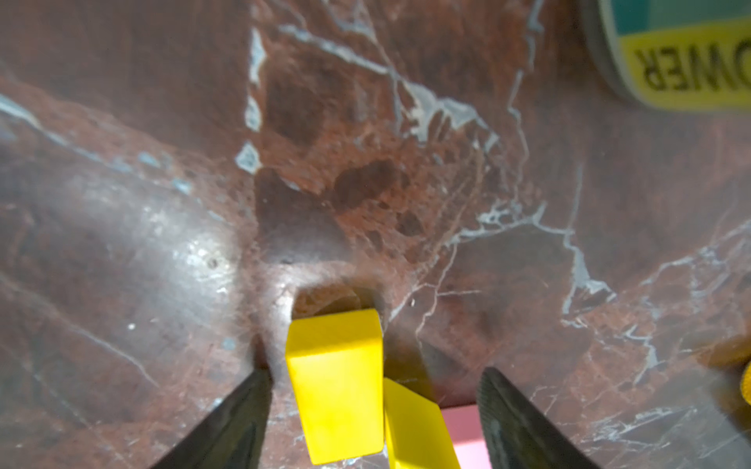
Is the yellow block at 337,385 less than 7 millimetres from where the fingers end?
nope

